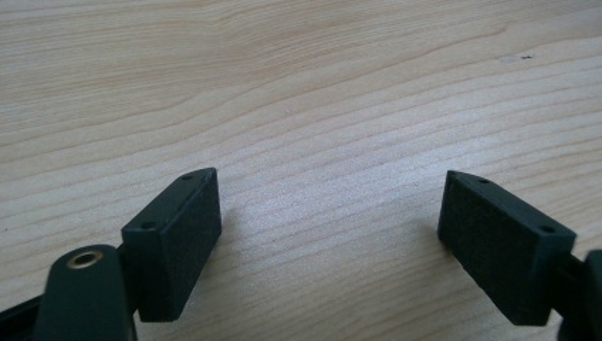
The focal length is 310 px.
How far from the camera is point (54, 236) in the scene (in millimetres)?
99

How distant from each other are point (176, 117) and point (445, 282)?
0.379ft

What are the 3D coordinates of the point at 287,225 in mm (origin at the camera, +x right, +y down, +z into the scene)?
(-5, 18, 102)

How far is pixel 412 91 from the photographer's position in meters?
0.133

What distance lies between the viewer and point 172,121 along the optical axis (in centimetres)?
12.6

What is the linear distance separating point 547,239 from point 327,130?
0.077 metres

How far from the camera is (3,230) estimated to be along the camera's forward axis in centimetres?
9.9

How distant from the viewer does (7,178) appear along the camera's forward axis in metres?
0.111

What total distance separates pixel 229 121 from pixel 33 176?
0.073 meters

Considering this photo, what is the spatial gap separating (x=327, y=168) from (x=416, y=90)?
56mm

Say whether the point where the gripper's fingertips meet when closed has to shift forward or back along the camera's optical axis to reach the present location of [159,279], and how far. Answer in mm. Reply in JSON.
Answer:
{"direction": "back", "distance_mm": 39}

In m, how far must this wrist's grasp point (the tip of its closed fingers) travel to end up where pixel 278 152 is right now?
0.023

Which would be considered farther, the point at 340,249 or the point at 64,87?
the point at 64,87

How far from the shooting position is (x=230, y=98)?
134mm

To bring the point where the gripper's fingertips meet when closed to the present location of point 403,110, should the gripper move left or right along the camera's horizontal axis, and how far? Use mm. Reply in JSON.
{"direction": "right", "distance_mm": 33}

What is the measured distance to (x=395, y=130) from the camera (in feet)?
0.401

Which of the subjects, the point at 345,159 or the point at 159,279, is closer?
the point at 159,279

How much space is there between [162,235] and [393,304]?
6.6 cm

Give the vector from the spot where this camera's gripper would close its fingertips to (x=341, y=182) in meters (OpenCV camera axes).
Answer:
(0.005, -0.003, -0.003)

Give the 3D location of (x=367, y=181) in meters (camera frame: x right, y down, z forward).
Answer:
(0.023, 0.004, 0.110)

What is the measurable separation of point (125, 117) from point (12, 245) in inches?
2.28

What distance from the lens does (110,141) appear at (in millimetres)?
121

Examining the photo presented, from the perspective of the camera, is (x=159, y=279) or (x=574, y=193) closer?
(x=159, y=279)

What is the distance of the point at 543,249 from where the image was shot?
76 mm

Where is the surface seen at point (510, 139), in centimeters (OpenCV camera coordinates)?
(8.2, -1.2, 12.0)
